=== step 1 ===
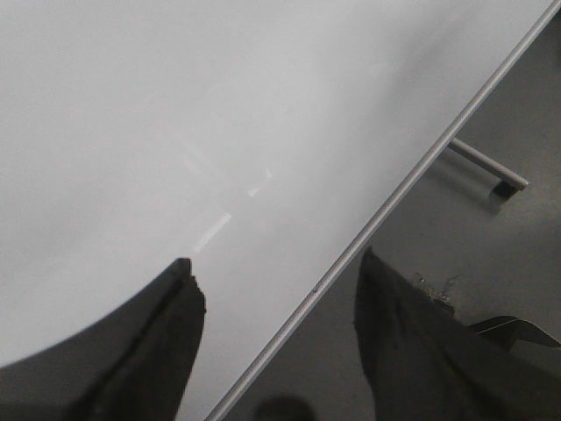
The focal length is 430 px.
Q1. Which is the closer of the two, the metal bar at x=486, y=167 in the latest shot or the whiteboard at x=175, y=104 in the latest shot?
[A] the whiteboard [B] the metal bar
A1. A

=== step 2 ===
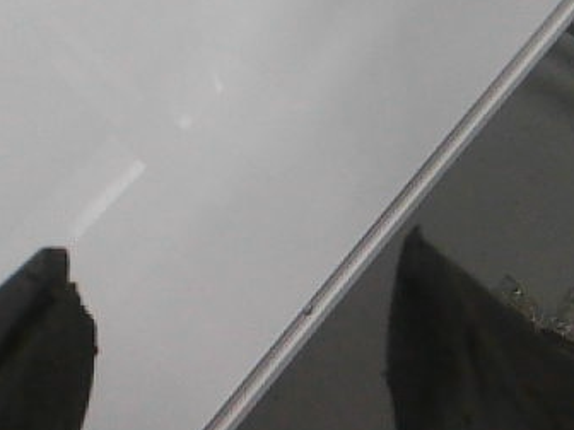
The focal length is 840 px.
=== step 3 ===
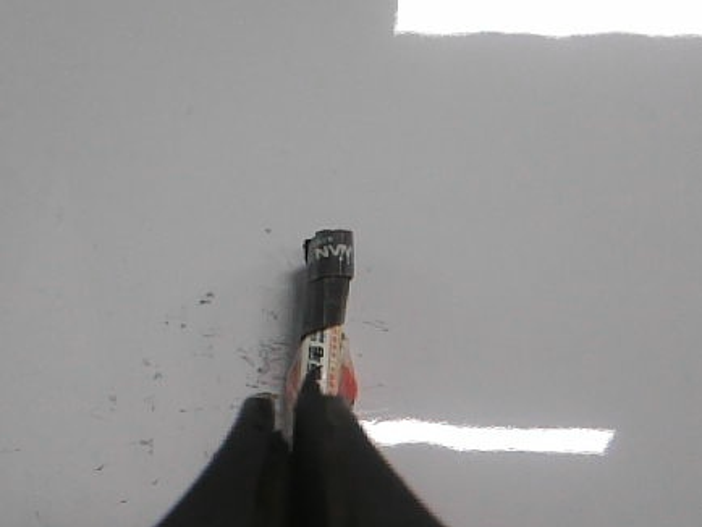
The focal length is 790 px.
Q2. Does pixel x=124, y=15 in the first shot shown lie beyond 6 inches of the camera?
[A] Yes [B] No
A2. A

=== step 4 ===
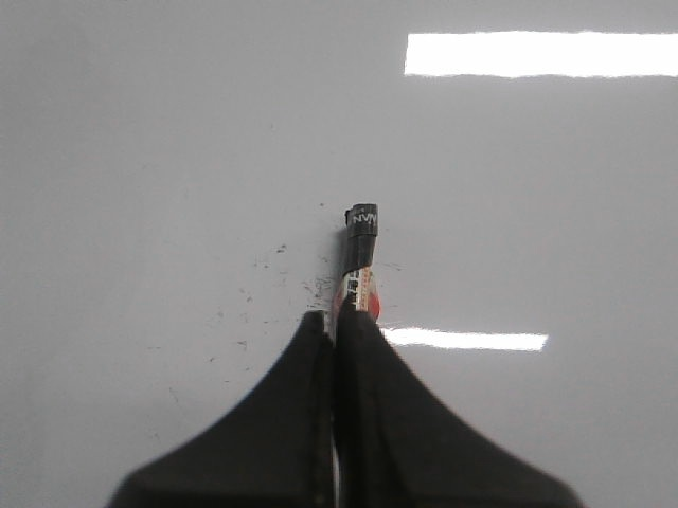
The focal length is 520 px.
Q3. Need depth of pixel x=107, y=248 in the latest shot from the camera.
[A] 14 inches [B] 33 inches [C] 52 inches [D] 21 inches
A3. A

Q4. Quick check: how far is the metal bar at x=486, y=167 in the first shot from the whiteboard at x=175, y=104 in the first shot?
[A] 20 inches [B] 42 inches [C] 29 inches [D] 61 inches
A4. B

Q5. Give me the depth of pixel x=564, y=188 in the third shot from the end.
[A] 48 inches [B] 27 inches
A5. A

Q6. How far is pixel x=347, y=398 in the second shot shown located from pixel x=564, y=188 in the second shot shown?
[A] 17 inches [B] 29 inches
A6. A

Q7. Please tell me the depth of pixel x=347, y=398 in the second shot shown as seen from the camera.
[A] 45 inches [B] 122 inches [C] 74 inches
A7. A

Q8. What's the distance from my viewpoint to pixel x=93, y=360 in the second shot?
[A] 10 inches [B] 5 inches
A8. B

